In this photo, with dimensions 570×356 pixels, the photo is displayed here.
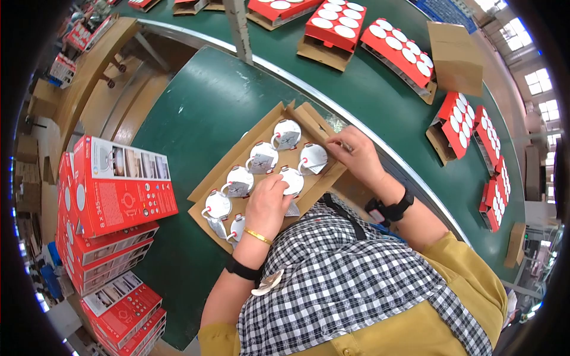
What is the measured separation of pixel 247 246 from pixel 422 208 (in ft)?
1.07

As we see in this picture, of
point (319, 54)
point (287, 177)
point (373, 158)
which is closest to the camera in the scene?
point (373, 158)

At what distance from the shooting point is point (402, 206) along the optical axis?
28.6cm

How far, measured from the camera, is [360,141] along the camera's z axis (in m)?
0.30

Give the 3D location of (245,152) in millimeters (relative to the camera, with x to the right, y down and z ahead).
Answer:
(-105, -60, 407)

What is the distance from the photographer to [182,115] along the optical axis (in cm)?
47.3

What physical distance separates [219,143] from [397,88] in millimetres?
692

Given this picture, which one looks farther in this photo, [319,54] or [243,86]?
[319,54]

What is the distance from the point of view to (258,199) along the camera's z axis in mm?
324

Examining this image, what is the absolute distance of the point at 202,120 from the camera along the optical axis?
18.83 inches

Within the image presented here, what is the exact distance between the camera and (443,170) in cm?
57.5

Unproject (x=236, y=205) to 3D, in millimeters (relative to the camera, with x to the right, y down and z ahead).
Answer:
(-129, 63, 410)

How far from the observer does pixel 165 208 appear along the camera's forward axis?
398mm

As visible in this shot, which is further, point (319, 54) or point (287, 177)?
point (319, 54)

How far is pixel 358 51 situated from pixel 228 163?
0.65m

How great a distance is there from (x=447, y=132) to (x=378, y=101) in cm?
31.2

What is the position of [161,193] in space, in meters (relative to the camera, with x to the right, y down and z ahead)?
(-0.352, 0.041, 0.402)

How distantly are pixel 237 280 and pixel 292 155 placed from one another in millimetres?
289

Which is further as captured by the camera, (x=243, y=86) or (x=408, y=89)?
(x=408, y=89)

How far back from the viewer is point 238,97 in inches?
19.20

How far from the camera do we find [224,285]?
0.831 ft

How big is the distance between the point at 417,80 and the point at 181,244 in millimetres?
1037

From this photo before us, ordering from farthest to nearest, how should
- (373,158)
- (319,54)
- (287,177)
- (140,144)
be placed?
(319,54), (140,144), (287,177), (373,158)
